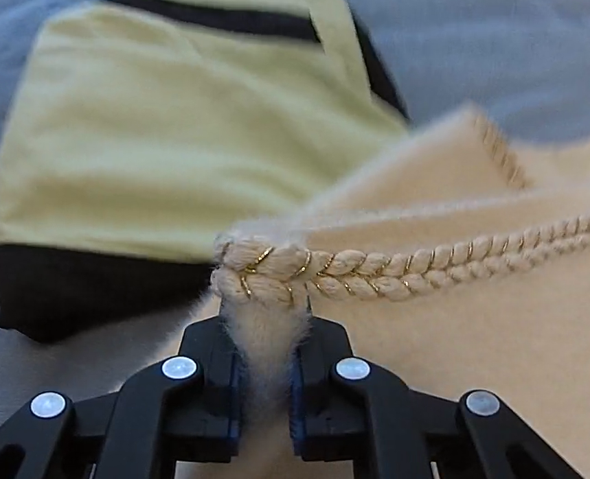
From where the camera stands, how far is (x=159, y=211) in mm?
209

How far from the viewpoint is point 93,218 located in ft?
0.672

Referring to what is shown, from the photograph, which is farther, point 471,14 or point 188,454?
point 471,14

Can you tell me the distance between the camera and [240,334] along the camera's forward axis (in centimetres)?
9.6

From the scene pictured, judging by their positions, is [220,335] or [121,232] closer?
[220,335]

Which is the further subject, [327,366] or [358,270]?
[358,270]

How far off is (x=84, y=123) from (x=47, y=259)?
3.61 inches

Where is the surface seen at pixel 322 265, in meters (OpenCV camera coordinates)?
(0.009, 0.008, 0.135)

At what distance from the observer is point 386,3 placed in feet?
1.188

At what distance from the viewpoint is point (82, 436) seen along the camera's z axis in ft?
0.214

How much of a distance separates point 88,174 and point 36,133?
0.060m

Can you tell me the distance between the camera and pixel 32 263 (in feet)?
0.629

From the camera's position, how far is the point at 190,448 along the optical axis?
0.072m

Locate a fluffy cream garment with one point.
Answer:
(567, 354)

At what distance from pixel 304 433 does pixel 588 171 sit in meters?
0.258

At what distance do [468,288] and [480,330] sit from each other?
0.053 ft

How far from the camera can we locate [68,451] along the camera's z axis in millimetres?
62

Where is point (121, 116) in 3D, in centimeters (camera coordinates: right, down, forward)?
(-10.7, -7.5, 23.8)
